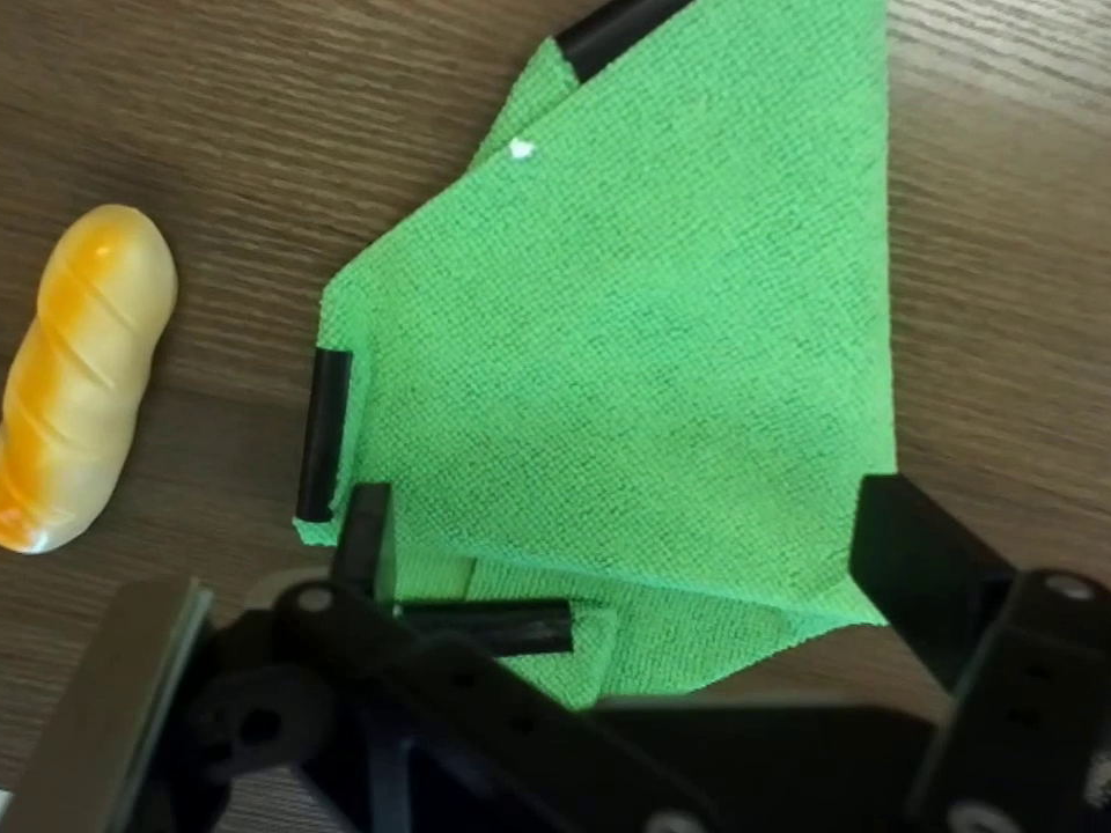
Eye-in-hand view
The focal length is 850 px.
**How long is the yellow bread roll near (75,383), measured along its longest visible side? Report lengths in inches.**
4.1 inches.

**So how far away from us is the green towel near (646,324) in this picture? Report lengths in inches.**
8.8 inches.

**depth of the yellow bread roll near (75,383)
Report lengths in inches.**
8.5 inches.

